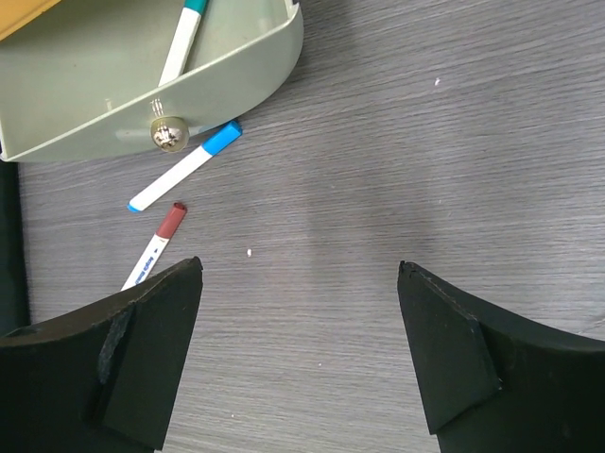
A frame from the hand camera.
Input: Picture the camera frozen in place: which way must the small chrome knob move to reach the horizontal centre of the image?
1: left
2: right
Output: 2
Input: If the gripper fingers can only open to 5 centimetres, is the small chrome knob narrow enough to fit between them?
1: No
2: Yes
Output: 2
